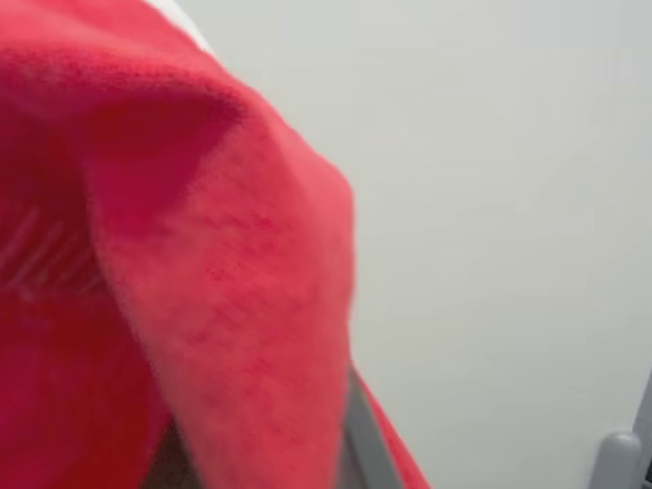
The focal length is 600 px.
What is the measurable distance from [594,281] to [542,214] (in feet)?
0.288

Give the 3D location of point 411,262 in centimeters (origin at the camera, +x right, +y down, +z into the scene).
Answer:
(8.9, 2.0, 64.8)

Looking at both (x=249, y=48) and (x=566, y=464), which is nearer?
(x=249, y=48)

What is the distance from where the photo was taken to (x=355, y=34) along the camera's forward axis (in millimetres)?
583

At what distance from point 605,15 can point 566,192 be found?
16.1 centimetres

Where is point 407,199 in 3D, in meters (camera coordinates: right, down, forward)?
(0.083, -0.046, 0.626)

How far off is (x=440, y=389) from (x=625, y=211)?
0.270 meters

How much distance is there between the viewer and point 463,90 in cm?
58.3

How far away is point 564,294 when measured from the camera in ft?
2.060

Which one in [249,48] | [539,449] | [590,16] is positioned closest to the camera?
[590,16]

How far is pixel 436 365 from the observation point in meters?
0.680

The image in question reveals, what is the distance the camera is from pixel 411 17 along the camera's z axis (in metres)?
0.570

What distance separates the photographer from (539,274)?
24.66 inches

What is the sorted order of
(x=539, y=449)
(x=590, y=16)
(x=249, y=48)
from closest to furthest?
(x=590, y=16)
(x=249, y=48)
(x=539, y=449)

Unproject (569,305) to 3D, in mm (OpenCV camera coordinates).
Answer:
(248, 63, 631)

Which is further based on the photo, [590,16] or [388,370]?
[388,370]

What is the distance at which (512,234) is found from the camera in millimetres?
618

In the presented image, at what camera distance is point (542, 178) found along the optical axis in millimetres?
595

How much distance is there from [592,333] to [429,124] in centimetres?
27.5

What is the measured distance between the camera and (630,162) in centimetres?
57.6

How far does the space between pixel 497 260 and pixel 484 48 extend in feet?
0.690

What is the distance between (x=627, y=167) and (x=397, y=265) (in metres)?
0.236
